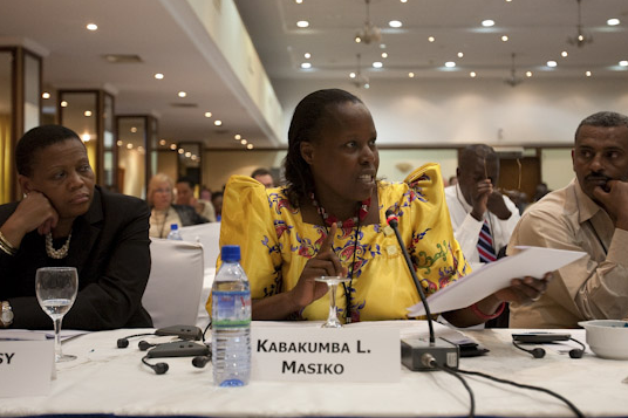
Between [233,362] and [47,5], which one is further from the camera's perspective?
[47,5]

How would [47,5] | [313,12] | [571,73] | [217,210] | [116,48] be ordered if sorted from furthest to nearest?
[571,73]
[313,12]
[217,210]
[116,48]
[47,5]

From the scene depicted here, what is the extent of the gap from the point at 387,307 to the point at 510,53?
46.6 feet

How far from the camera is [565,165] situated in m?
17.9

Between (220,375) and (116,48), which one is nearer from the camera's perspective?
(220,375)

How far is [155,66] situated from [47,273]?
7919 millimetres

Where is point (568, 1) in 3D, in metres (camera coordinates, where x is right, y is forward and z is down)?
(4.16, 11.14, -3.38)

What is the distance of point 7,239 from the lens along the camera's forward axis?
182cm

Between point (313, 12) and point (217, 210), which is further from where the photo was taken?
point (313, 12)

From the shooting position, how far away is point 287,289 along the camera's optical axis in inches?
69.1

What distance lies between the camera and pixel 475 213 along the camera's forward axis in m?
3.61

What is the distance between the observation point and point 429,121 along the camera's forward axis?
17.8m

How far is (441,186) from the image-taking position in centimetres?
182

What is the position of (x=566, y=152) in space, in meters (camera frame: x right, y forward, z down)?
(6.55, 17.79, -1.46)

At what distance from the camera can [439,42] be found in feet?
45.6

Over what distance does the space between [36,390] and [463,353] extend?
721 millimetres

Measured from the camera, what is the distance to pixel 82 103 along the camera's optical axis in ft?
34.0

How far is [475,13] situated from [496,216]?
8.70 m

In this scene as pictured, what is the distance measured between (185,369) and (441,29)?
41.2 ft

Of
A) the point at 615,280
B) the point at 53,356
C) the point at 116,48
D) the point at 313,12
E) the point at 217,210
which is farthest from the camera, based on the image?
the point at 313,12

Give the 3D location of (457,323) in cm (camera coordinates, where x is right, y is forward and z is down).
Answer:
(35, 169, 28)

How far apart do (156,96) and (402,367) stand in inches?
424

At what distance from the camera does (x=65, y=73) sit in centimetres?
929
